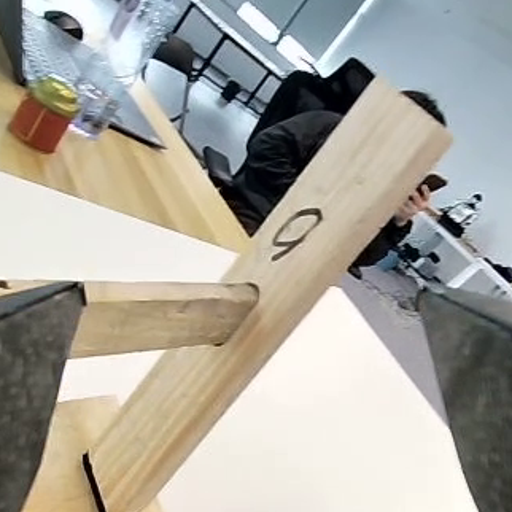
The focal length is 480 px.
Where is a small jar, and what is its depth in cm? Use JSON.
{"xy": [42, 118], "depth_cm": 49.0}
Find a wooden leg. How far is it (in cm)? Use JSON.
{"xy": [345, 190], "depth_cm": 17.5}
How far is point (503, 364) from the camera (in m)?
0.066
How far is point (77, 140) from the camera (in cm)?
57.4
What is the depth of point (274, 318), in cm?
18.5
